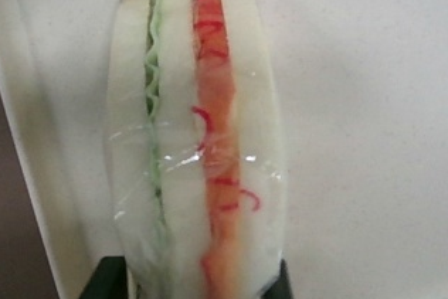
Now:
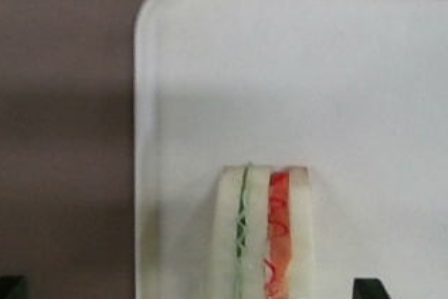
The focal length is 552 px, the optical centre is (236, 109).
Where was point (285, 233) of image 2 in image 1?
[223, 62]
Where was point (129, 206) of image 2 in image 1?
[1, 90]
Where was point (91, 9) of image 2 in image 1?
out of view
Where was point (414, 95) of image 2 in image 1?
out of view
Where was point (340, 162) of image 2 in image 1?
out of view
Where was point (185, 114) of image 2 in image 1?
out of view
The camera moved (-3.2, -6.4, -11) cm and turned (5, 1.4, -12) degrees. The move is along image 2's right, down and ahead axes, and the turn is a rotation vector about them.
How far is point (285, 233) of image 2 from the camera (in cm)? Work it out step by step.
In image 1: (223, 62)
Lens distortion: small
Without the rotation = (223, 62) rotated by (-5, -1.4, 12) degrees = (215, 107)
Disparity in y = 107 − 233 = -126 px
Pixels from centre = 107 − 109 = -2 px
Depth = (focal length × move down − pixels from centre × move ahead) ÷ disparity = (552 × (-6.4) − (-2) × (-11)) ÷ (-126) = (-3532.8 − 22) ÷ (-126) = -3554.8 ÷ (-126) = 28.2 cm
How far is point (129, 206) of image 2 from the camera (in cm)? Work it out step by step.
In image 1: (1, 90)
Lens distortion: small
Without the rotation = (1, 90) rotated by (-5, -1.4, 12) degrees = (-10, 88)
Disparity in x = -10 − 129 = -139 px
Pixels from centre = -10 − 236 = -246 px
Depth = (focal length × move right − pixels from centre × move ahead) ÷ disparity = (552 × (-3.2) − (-246) × (-11)) ÷ (-139) = (-1766.4 − 2706) ÷ (-139) = -4472.4 ÷ (-139) = 32.2 cm
